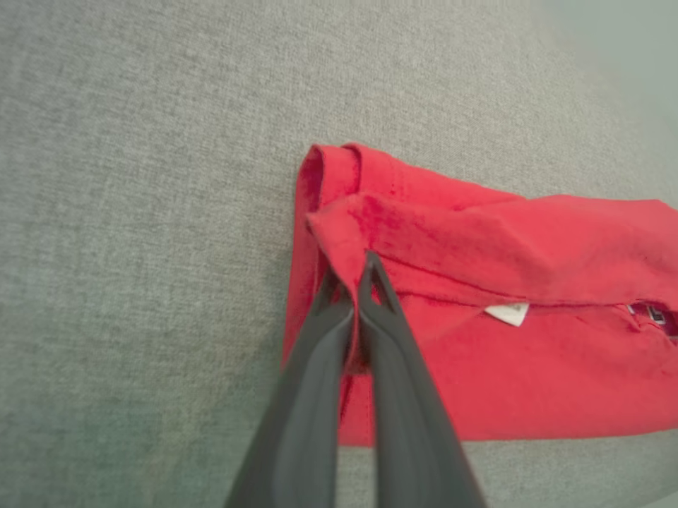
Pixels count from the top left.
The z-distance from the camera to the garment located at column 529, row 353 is 162 mm.
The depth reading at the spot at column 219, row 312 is 102 mm.
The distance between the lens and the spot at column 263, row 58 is 128 mm.
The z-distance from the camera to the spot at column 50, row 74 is 94 mm.
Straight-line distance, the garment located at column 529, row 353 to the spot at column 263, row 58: 173 mm.
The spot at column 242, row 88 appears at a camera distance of 121 mm.
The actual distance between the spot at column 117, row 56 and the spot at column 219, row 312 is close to 86 mm.
